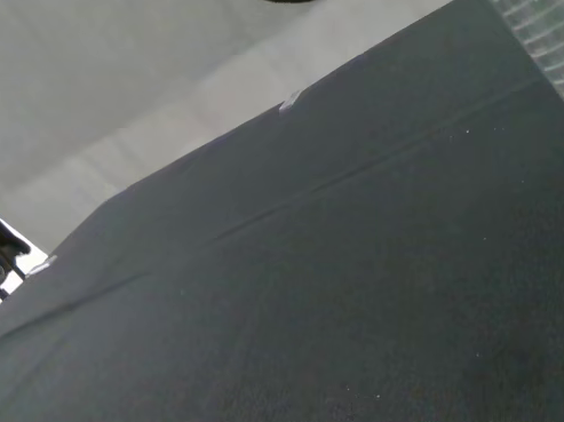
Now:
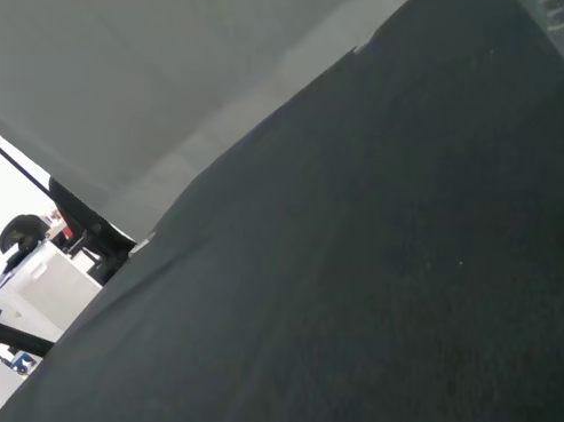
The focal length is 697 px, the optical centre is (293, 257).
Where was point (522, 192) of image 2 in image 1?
[438, 333]
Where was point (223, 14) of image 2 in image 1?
[145, 28]
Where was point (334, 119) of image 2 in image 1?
[257, 183]
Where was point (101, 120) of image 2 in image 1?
[2, 114]
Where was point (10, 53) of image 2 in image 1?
out of view
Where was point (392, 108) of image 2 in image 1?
[317, 191]
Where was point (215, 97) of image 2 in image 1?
[127, 109]
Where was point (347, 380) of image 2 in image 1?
out of view
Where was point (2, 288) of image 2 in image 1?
out of view
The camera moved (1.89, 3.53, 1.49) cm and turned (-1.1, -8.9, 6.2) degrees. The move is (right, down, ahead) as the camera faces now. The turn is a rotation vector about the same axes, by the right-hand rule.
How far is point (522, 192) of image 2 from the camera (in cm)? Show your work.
In image 1: (438, 333)
Lens distortion: small
Corrected for the turn = (438, 333) rotated by (1.1, 8.9, -6.2) degrees = (562, 300)
Parallax in y = 300 − 192 = 108 px
Pixels from centre = 300 − 257 = 43 px
Depth = (focal length × move down − pixels from centre × move ahead) / parallax = (697 × 3.53 − 43 × 1.49) / 108 = (2460.41 − 64.07) / 108 = 2396.34 / 108 = 22.2 cm
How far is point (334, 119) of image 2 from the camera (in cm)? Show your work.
In image 1: (257, 183)
Lens distortion: small
Corrected for the turn = (257, 183) rotated by (1.1, 8.9, -6.2) degrees = (357, 168)
Parallax in y = 168 − 119 = 49 px
Pixels from centre = 168 − 257 = -89 px
Depth = (focal length × move down − pixels from centre × move ahead) / parallax = (697 × 3.53 − (-89) × 1.49) / 49 = (2460.41 − (-132.61)) / 49 = 2593.02 / 49 = 52.9 cm
